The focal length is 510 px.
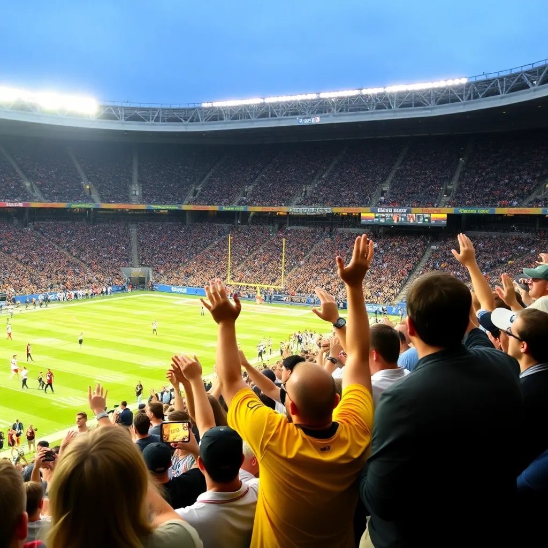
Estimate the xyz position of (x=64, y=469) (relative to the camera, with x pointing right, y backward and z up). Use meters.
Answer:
(-0.97, -2.36, -0.91)

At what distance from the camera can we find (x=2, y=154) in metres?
62.7

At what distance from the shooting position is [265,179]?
65.1 metres

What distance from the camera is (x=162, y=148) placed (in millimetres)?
72375

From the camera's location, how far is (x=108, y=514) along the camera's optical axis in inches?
91.0

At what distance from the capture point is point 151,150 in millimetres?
72312

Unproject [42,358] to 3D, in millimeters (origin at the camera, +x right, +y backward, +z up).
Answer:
(-13097, -28672, -4769)

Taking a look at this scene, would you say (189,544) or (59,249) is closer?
(189,544)

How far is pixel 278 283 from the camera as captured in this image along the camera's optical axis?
53812 millimetres

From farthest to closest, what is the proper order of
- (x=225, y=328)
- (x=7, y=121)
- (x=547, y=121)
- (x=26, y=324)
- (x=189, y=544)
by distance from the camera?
(x=7, y=121)
(x=547, y=121)
(x=26, y=324)
(x=225, y=328)
(x=189, y=544)

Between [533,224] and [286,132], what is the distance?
29.9 metres

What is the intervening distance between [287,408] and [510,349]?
1.83m

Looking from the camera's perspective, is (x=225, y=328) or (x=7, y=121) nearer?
(x=225, y=328)

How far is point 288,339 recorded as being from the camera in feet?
114

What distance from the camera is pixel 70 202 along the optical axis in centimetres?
6181

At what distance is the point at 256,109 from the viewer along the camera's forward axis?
188 ft

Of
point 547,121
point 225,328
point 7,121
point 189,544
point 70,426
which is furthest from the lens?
point 7,121

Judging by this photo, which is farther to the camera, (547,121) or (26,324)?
(547,121)

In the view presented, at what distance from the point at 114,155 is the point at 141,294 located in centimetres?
2544

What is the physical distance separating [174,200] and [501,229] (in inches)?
1576

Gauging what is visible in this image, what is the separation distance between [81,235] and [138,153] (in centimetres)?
1646

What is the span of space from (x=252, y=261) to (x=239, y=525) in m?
55.2

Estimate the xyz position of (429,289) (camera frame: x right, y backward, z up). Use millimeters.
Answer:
(845, -2746, -83)
